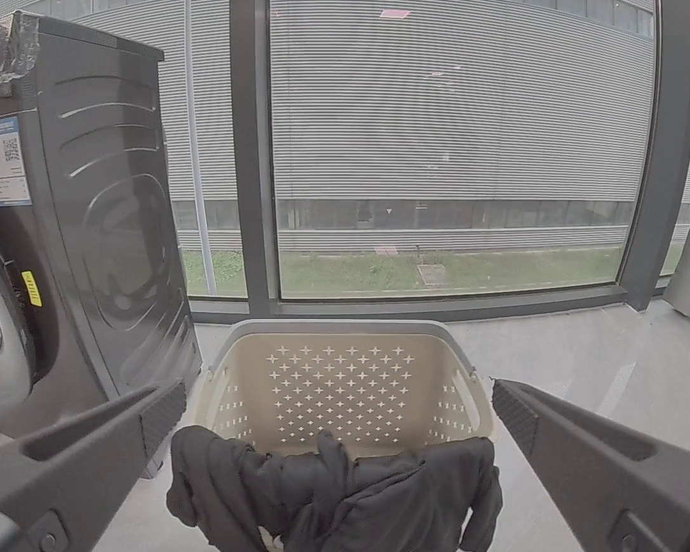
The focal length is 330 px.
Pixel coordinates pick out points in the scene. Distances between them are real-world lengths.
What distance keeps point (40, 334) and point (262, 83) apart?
2.415 feet

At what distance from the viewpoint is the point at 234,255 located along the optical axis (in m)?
1.039

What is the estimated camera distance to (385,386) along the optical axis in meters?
0.606

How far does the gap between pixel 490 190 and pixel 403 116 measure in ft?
1.249

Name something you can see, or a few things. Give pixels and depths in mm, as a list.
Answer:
- clothes (342, 506): 323 mm
- basket (342, 364): 582 mm

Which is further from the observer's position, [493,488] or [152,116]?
[152,116]

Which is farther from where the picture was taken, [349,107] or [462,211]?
[462,211]

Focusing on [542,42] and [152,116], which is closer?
[152,116]

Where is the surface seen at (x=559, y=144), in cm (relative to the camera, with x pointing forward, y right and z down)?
(92.8, 73.2, -41.4)

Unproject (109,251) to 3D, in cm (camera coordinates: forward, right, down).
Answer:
(45.1, -37.6, -2.7)

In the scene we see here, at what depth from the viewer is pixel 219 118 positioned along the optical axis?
2.684ft

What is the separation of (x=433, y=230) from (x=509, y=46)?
0.629 meters

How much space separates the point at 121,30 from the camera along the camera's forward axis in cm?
67.2

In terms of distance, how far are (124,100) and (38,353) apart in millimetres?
444

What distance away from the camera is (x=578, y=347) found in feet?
3.178

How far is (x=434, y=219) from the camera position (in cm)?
102.9

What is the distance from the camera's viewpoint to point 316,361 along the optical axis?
57.8cm

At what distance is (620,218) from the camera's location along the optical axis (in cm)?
108.3
